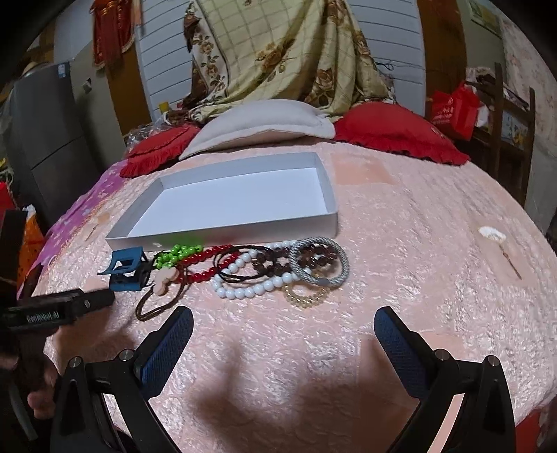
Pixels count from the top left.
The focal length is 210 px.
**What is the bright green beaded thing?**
It looks like a bracelet or a short string of beads.

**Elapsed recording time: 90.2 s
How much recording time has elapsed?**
90.2 s

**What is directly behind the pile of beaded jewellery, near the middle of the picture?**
An open white box

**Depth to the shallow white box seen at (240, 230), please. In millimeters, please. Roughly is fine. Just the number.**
229

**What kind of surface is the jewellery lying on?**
A bed with a floral cover

